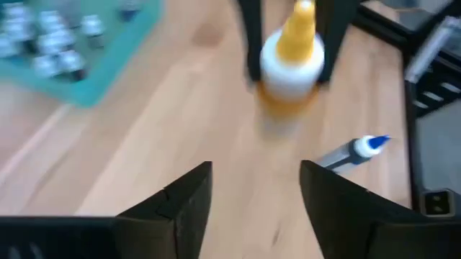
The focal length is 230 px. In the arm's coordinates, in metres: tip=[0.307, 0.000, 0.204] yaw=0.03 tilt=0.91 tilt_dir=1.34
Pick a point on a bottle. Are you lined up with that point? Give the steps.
Bottle: at (356, 152)
Where the gripper would land if lowered straight down: (187, 228)
Error right in the picture ≈ 0.205 m
Error up in the picture ≈ 0.093 m
Picture right, in the arm's axes = (cos(yaw), sin(yaw)) = (cos(0.03), sin(0.03)) = (1.000, 0.030)
Picture up, in the arm's axes = (-sin(yaw), cos(yaw)) = (-0.030, 1.000)
Move = error right × picture right + error up × picture up = 0.205 × (1.000, 0.030) + 0.093 × (-0.030, 1.000) = (0.202, 0.099) m
New position = tip + move = (0.307, 0.000) + (0.202, 0.099) = (0.509, 0.099) m
Length of the move = √(0.202² + 0.099²) = 0.225 m
Lined up (within 0.02 m)? 0.225 ≥ 0.02, so no
